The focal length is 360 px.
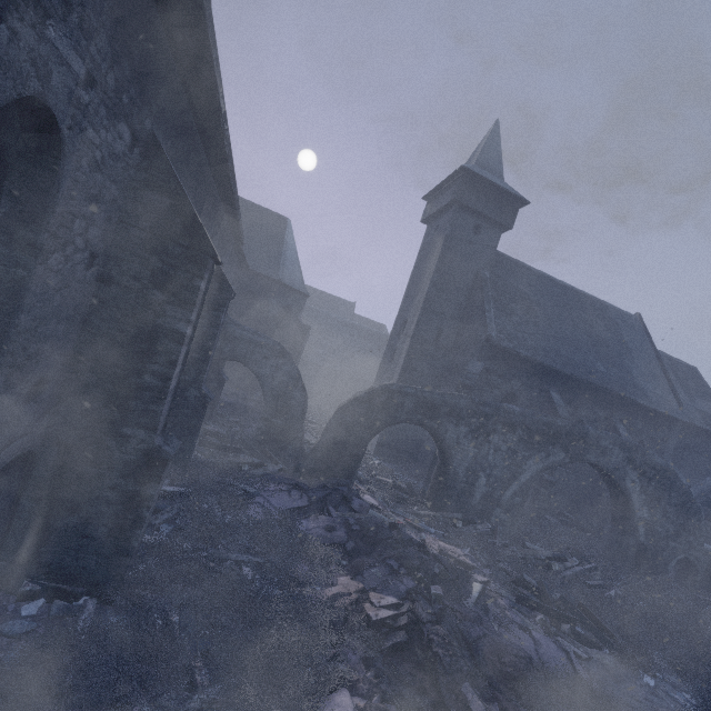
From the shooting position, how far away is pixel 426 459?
57.9 ft

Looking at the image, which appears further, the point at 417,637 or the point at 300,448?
the point at 300,448

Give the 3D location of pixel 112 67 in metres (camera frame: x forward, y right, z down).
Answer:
(3.49, -2.39, -2.83)

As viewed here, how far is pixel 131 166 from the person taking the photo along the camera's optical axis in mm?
4457

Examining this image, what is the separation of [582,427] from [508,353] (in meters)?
4.78

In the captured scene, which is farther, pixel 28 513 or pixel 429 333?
pixel 429 333

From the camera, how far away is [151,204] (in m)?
4.64

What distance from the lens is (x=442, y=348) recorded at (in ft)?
60.9

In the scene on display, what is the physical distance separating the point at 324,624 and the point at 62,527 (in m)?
3.91

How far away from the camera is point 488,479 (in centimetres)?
1228

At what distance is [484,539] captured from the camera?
1132 centimetres

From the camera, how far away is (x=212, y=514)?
7.63 metres

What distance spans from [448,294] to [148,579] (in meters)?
16.7

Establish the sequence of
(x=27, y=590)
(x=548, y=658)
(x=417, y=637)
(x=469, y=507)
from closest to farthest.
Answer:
(x=27, y=590) < (x=417, y=637) < (x=548, y=658) < (x=469, y=507)

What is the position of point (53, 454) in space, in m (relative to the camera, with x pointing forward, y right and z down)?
(4.62, -3.92, 1.29)

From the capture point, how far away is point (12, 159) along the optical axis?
10.3ft

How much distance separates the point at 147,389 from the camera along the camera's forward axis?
483 cm

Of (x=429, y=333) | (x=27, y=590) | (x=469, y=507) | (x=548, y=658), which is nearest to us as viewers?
(x=27, y=590)

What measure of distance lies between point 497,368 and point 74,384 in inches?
623

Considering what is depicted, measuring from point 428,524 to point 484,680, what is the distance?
603cm

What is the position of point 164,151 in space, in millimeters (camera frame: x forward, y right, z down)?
(4852, -2600, -2782)

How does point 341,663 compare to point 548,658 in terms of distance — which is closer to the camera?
point 341,663

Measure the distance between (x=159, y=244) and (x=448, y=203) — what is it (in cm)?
1720
